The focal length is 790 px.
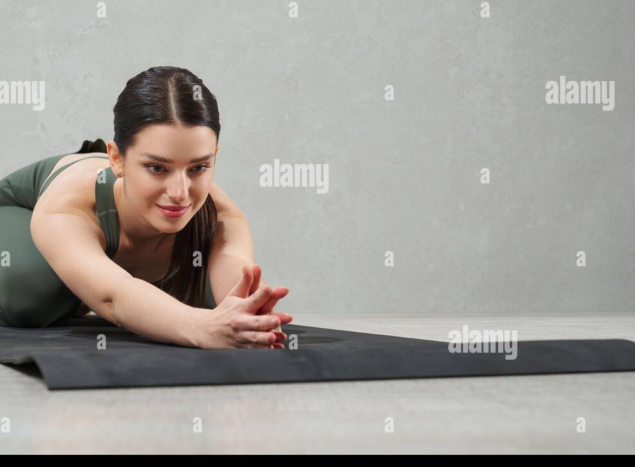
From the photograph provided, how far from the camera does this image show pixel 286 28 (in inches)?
136

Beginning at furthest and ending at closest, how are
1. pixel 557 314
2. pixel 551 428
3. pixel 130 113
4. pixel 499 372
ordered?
pixel 557 314
pixel 130 113
pixel 499 372
pixel 551 428

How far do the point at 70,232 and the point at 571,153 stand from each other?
280 centimetres

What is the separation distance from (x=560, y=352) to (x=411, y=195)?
2420 millimetres

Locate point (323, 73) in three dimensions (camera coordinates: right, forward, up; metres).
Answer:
(0.03, 3.47, 0.71)

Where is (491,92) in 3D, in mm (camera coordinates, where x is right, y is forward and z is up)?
(789, 3605, 639)

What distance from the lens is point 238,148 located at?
343cm

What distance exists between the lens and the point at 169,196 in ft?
4.53

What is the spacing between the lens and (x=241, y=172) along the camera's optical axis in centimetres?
344

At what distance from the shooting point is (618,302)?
367 centimetres

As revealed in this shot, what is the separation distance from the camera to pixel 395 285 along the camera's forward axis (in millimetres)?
3486

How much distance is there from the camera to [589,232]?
3.68 m

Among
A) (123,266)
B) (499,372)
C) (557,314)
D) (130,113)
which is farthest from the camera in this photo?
(557,314)

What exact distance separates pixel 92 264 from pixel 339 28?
2.43 m

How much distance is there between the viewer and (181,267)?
5.53ft

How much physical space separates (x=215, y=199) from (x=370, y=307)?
1.86 metres

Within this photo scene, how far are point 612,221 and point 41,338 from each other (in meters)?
2.90

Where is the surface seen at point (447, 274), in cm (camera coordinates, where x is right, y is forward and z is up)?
(57, 352, -18)

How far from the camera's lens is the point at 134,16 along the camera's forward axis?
11.1 ft

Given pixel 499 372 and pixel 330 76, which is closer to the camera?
pixel 499 372

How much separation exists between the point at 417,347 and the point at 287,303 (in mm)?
2411

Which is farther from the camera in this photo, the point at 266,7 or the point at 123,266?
the point at 266,7

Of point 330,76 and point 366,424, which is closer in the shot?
point 366,424
